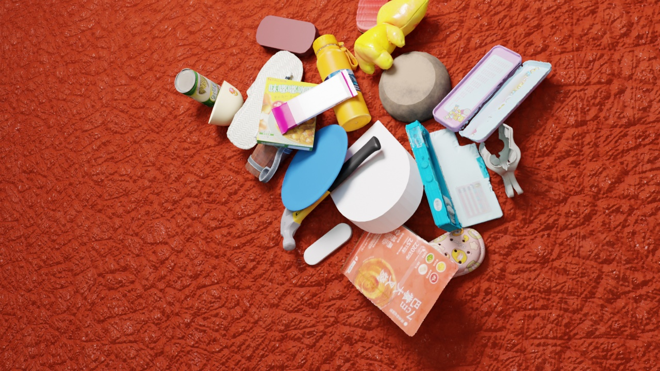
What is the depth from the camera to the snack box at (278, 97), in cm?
112.5
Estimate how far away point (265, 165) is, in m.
1.113
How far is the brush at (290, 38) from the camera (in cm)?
121.7
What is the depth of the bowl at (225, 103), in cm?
123.0
